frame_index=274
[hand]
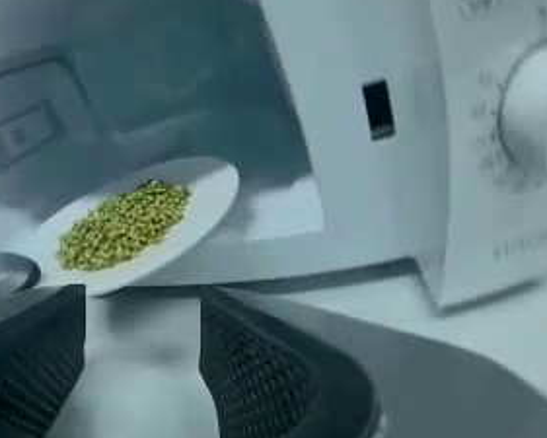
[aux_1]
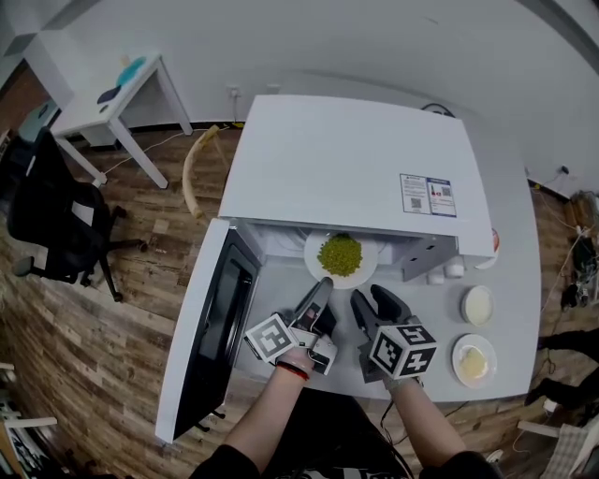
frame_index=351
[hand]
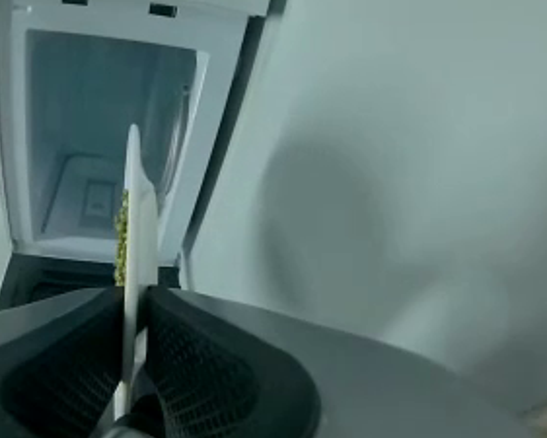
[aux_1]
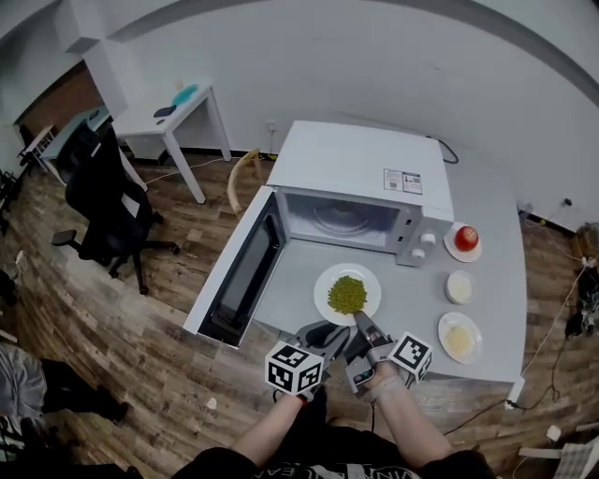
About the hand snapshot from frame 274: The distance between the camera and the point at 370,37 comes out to 102 millimetres.
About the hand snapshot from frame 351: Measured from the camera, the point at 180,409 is 97 millimetres away.
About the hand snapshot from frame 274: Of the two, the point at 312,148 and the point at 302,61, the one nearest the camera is the point at 302,61.
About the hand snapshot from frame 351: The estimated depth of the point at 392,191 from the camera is 159 millimetres.
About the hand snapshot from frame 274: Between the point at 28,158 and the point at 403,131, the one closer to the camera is the point at 403,131.
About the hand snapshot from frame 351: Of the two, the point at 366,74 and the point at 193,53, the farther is the point at 193,53.
